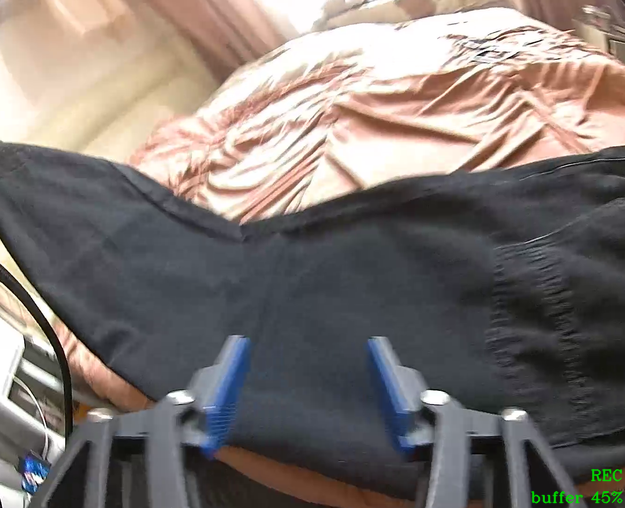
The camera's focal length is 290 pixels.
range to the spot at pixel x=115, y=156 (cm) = 89.6
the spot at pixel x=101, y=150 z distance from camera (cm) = 85.7
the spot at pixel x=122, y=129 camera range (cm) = 92.9
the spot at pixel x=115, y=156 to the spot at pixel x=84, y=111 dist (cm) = 26.9
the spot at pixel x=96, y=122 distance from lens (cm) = 83.6
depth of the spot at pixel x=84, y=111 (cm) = 78.7
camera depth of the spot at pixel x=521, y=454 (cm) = 4.3
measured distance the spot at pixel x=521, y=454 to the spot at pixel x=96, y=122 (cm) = 134.2
